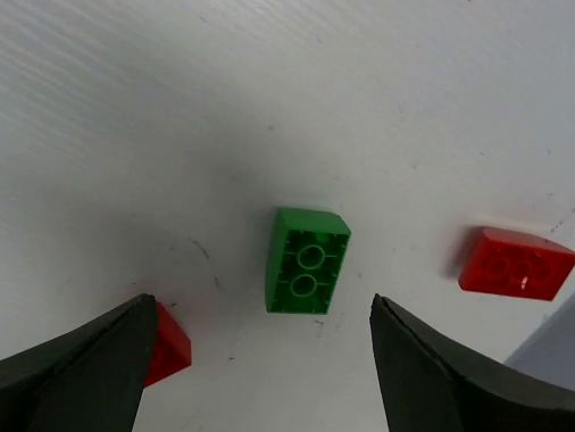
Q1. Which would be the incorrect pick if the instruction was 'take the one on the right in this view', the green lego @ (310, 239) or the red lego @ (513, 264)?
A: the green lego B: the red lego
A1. A

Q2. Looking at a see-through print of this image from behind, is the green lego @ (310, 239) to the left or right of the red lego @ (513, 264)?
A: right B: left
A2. A

